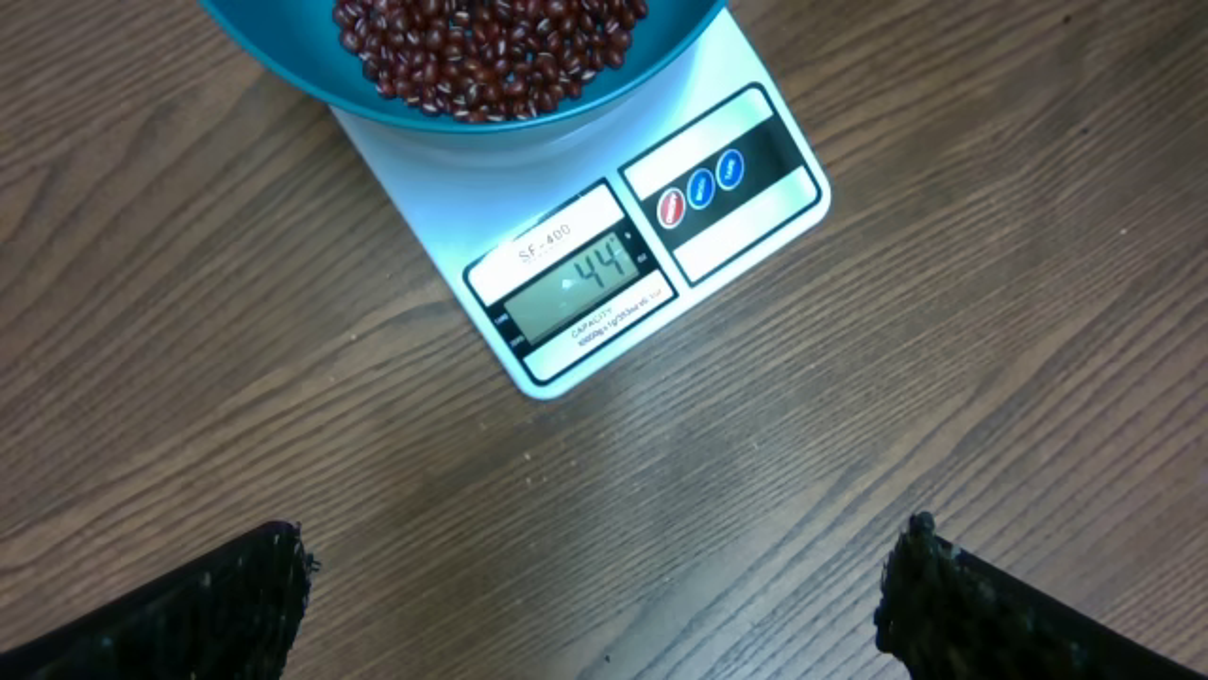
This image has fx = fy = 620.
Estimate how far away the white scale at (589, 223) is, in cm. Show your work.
Real span ≈ 15.1 cm
Edges: (435, 262), (752, 50)
Apparent span = √((752 − 435)² + (262 − 50)²) = 381 px
Depth = focal length × real span / apparent span = 620 × 15.1 / 381 = 24.6 cm
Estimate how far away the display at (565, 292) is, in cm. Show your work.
Real span ≈ 5.3 cm
Edges: (518, 324), (628, 251)
Apparent span = √((628 − 518)² + (324 − 251)²) = 132 px
Depth = focal length × real span / apparent span = 620 × 5.3 / 132 = 24.9 cm
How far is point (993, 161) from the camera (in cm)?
27.4
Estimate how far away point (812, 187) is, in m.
0.25
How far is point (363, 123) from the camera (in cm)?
23.3
